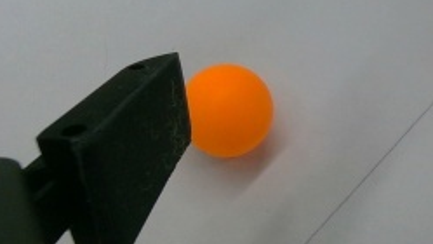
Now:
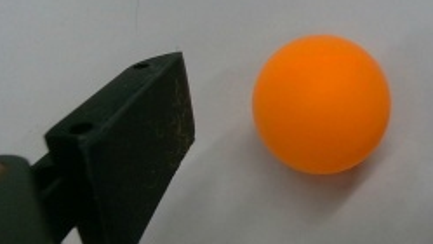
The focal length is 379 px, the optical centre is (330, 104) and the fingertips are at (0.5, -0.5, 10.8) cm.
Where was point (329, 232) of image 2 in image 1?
[242, 201]
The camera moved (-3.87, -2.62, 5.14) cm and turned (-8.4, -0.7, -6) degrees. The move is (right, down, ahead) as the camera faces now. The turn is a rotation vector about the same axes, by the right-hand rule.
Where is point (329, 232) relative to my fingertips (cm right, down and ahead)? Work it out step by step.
In image 1: (242, 201)
Lens distortion: small
With the camera's turn undone = (242, 201) rotated by (8.4, 0.7, 6) degrees = (242, 134)
Disparity in y = 134 − 232 = -98 px
Pixels from centre = 134 − 104 = 30 px
Depth = (focal length × move down − pixels from centre × move ahead) / disparity = (379 × (-2.62) − 30 × 5.14) / (-98) = (-992.98 − 154.2) / (-98) = -1147.18 / (-98) = 11.7 cm
Right of the camera = (x − centre x) × depth / focal length = (329 − 330) × 11.7 / 379 = 0.0 cm
Down from the camera = (y − centre y) × depth / focal length = (232 − 104) × 11.7 / 379 = 4.0 cm
Offset = (right, down, depth) − fingertips = (0.0, 4.0, 11.7) − (0.5, -0.5, 10.8) = (-0.5, 4.5, 0.9) cm
Would closing now pinch that exact spot? no
